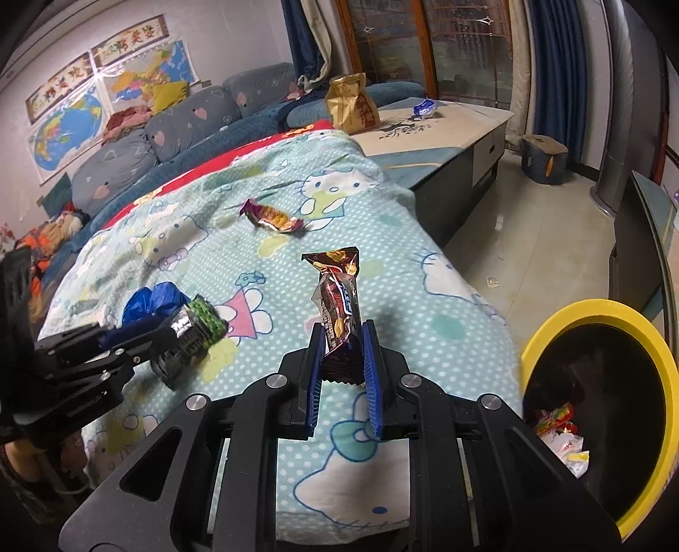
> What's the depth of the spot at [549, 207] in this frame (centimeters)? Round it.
101 cm
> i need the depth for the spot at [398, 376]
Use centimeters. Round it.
8 cm
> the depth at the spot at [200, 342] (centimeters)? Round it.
17 cm
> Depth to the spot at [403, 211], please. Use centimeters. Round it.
27 cm
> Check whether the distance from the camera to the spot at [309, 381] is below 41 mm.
no
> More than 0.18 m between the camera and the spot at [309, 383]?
no
